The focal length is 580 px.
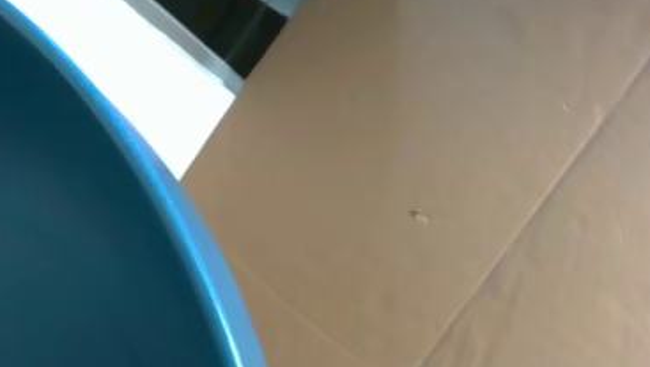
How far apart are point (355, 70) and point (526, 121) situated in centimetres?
22.3

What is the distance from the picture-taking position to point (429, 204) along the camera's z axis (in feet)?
2.41

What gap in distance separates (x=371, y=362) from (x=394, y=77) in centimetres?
36.6

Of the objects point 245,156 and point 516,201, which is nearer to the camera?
point 516,201

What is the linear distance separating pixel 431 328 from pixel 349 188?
204 millimetres

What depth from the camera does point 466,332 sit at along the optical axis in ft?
2.35

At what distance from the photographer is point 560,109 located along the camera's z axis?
722 mm

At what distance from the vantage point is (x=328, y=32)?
0.78 meters

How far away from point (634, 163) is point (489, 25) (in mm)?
239

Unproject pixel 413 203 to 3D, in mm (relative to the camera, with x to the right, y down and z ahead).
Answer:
(111, 26, 739)

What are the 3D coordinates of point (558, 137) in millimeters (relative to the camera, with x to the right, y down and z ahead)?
(281, -54, 720)

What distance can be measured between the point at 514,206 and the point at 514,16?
23.4 cm

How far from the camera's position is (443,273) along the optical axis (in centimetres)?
72.5

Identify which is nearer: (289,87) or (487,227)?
(487,227)

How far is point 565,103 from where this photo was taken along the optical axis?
722mm

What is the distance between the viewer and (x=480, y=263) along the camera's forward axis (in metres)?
0.72

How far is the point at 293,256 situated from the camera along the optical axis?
75.5cm

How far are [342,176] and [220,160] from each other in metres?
0.17

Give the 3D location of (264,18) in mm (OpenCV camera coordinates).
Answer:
(-83, -222, 793)

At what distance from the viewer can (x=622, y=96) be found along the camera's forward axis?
0.71 metres
